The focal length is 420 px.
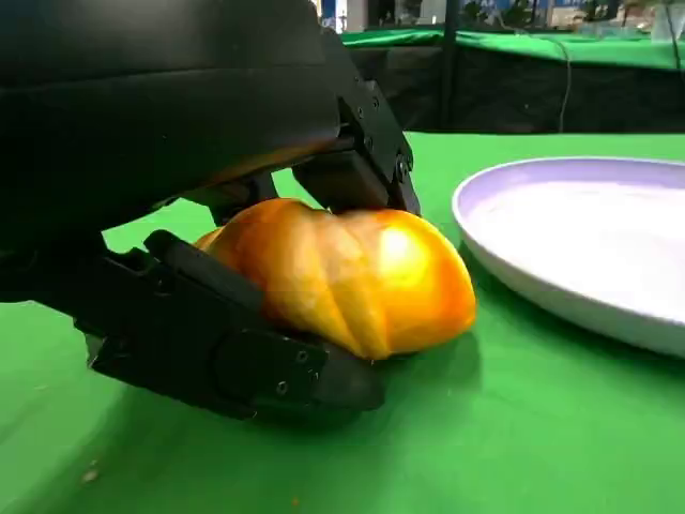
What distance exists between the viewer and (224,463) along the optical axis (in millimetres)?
123

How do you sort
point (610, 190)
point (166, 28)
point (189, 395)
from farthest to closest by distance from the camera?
point (610, 190) → point (189, 395) → point (166, 28)

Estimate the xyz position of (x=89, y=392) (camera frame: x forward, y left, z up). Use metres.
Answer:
(0.151, 0.094, -0.049)

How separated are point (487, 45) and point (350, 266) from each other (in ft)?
3.676

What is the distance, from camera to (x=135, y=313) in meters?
0.082

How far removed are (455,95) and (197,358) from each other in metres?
1.153

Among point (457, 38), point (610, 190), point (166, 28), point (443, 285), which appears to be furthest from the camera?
point (457, 38)

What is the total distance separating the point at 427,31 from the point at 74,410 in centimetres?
114.8

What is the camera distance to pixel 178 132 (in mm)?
64

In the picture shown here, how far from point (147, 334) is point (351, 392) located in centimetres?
5.2

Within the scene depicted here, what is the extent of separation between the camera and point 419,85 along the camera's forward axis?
3.620 feet

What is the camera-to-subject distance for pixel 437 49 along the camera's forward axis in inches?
41.55

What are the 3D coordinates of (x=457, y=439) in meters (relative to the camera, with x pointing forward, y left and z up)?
(0.127, -0.033, -0.055)

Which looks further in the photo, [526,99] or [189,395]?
[526,99]

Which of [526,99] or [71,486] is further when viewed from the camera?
[526,99]

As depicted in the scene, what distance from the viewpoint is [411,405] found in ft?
0.460

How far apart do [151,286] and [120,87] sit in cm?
4.0

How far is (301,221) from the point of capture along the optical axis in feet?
0.391

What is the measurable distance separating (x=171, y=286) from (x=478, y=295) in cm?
14.9

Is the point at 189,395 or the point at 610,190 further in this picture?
the point at 610,190

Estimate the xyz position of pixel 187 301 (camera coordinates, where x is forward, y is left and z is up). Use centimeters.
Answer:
(8.7, 3.3, -0.9)

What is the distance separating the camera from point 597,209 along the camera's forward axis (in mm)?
273

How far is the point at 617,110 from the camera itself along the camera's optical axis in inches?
40.38
